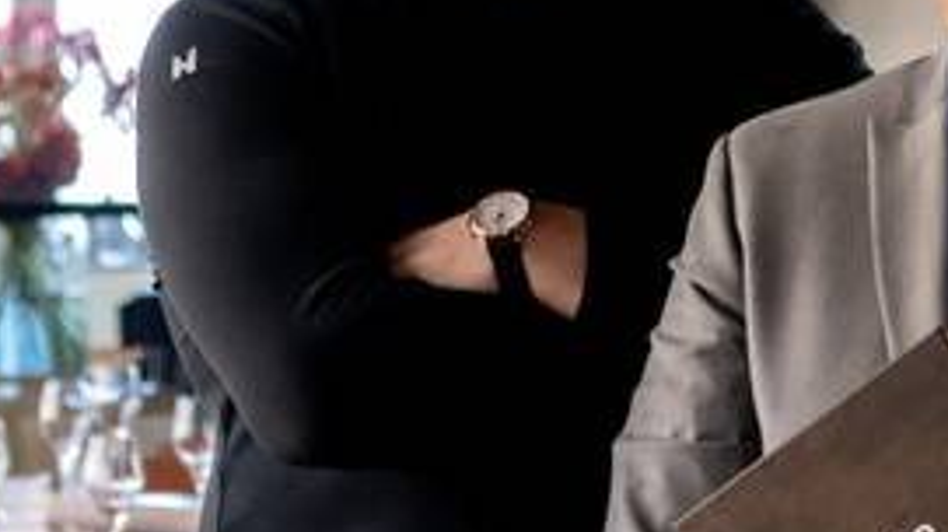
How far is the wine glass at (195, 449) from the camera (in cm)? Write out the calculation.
Endpoints: (194, 395), (192, 492)
Real size ~ 18.8 cm
Size in the image = sqrt((194 - 192)**2 + (492 - 395)**2) = 97 px
Focal length ~ 3400 px
Depth = focal length * real size / size in the image = 3400 * 18.8 / 97 = 659.0 cm
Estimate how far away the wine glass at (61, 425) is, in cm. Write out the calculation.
Endpoints: (64, 379), (64, 488)
Real size ~ 20.9 cm
Size in the image = 488 - 379 = 109 px
Depth = focal length * real size / size in the image = 3400 * 20.9 / 109 = 651.9 cm
